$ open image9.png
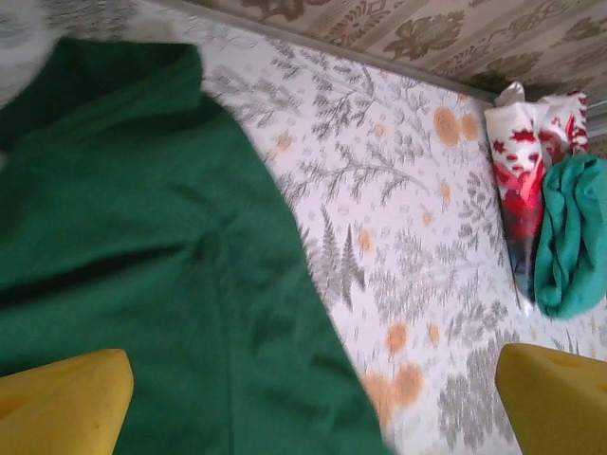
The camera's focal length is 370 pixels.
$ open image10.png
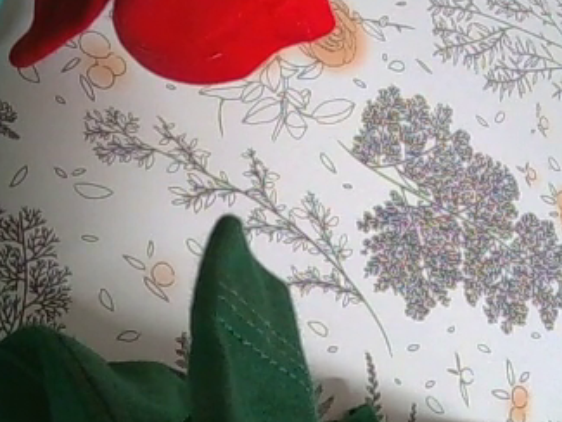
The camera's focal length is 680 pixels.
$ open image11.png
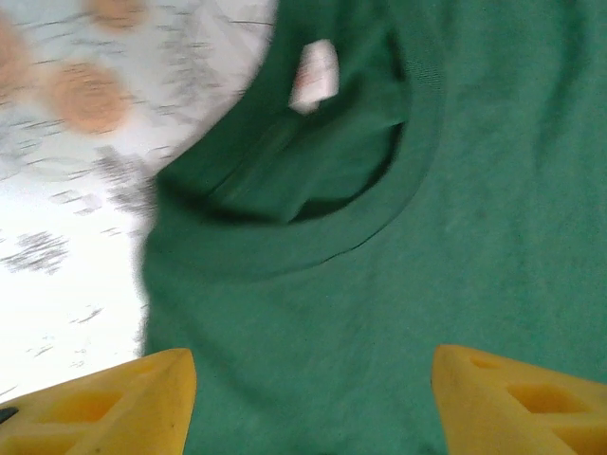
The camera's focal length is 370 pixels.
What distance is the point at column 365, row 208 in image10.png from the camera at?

Approx. 251 mm

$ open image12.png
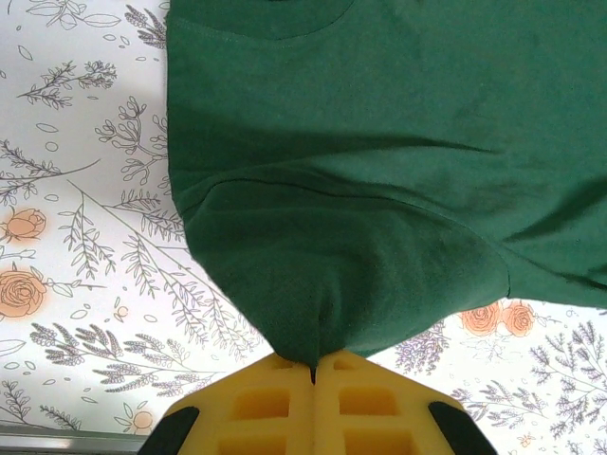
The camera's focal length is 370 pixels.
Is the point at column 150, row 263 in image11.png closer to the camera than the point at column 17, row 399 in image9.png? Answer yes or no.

No

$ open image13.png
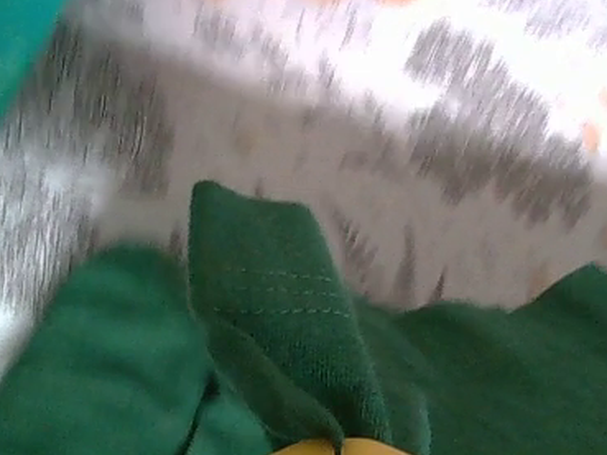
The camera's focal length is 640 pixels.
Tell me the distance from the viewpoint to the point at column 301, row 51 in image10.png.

Approx. 251 mm

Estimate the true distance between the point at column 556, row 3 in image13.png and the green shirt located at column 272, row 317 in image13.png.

Approx. 325 mm

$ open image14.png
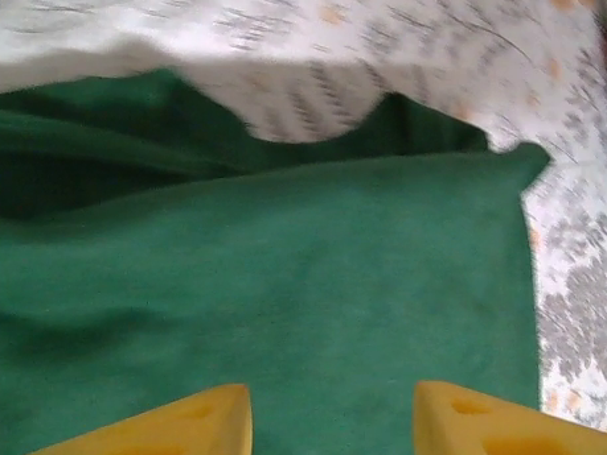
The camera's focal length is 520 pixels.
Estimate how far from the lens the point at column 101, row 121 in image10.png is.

Approx. 202 mm

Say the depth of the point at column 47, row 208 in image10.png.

Approx. 187 mm

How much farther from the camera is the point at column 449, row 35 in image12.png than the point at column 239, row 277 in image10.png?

189 mm

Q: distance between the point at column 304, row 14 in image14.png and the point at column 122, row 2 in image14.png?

Approx. 87 mm

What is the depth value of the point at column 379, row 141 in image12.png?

Approx. 269 mm

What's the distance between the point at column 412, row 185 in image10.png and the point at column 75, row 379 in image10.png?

Approx. 154 mm

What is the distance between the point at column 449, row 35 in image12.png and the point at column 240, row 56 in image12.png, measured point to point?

Approx. 169 mm

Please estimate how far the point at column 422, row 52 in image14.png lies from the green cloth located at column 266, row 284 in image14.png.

Approx. 186 mm

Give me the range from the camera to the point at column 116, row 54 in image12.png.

Approx. 229 mm

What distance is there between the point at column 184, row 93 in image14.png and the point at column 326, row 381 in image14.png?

Approx. 123 mm

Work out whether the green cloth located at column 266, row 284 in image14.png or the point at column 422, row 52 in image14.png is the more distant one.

The point at column 422, row 52 in image14.png

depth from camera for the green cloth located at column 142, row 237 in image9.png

Approx. 181 mm

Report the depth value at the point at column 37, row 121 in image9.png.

Approx. 168 mm

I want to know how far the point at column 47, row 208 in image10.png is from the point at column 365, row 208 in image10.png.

Approx. 116 mm

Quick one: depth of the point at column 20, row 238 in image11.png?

Approx. 143 mm

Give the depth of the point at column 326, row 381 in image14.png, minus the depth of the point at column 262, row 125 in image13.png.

-67 mm

